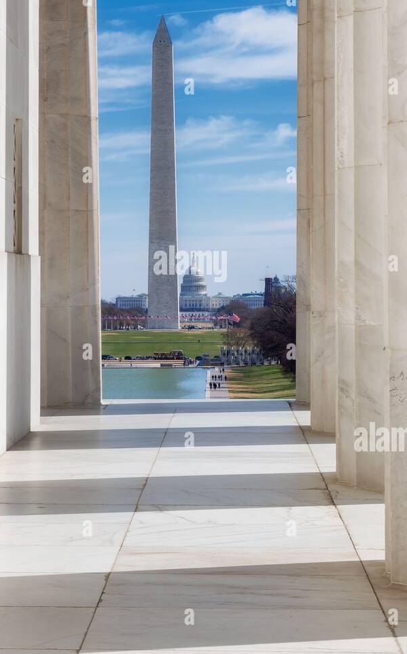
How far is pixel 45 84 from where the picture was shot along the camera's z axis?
1037 inches

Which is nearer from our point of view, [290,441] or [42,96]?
[290,441]

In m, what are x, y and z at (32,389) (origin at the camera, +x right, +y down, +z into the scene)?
(-3.93, 1.43, 22.15)

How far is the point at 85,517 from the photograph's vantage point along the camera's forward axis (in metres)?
13.6

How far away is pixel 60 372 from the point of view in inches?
1049

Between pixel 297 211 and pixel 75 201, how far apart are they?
6.16m

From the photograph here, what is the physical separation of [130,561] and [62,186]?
54.6 feet

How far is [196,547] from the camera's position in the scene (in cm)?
1200

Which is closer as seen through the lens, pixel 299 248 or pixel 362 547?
pixel 362 547

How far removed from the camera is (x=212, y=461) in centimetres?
1798

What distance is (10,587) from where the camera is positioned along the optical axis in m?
10.3

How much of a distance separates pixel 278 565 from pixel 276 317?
59.0 m

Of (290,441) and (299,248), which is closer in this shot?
(290,441)

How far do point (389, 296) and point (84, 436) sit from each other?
38.3 ft

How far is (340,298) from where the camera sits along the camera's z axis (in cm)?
1661

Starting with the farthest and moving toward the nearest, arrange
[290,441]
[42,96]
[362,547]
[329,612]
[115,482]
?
[42,96] → [290,441] → [115,482] → [362,547] → [329,612]

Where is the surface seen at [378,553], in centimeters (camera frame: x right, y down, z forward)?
(213, 275, 1188)

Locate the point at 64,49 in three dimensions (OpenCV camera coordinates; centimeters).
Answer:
(-384, -768, 2645)

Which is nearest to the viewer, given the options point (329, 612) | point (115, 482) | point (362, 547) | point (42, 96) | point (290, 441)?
point (329, 612)

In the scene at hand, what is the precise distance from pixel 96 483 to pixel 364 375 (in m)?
4.74

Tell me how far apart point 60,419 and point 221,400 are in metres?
6.55

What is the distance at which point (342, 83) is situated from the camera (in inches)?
642

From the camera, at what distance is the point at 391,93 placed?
10.8 m
